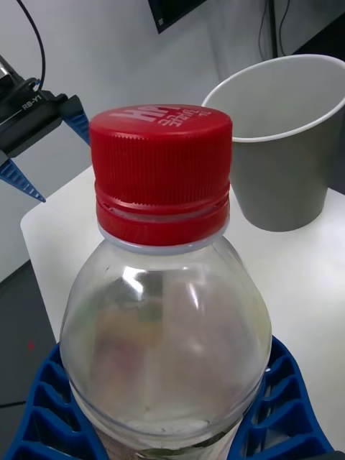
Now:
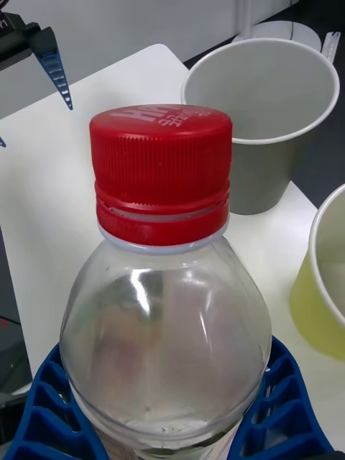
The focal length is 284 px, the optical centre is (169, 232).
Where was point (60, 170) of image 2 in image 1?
[94, 234]
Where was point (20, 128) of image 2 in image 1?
[52, 208]
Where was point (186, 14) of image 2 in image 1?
[180, 98]
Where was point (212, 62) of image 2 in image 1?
[221, 93]
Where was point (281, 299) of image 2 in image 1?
out of view
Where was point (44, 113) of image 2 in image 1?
[72, 191]
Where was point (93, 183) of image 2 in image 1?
hidden
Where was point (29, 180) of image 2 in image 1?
[66, 250]
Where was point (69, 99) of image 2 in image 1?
hidden
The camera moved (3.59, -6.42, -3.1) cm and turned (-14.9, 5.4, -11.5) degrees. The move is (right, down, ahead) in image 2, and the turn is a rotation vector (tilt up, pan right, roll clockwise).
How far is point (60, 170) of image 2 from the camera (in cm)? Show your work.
Same point in image 1: (94, 234)
Lens distortion: small
Corrected for the turn = (94, 234) rotated by (14.9, -5.4, 11.5) degrees = (70, 139)
Parallax in y = 139 - 170 = -31 px
Pixels from centre = 139 - 232 = -93 px
Depth = (focal length × move down - pixels from centre × move ahead) / parallax = (284 × (-6.42) - (-93) × (-3.1)) / (-31) = (-1823.28 - 288.3) / (-31) = -2111.58 / (-31) = 68.1 cm
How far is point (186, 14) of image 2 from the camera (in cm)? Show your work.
Same point in image 1: (180, 98)
Lens distortion: too large to triangulate
Depth by eye ≈ 170.9 cm
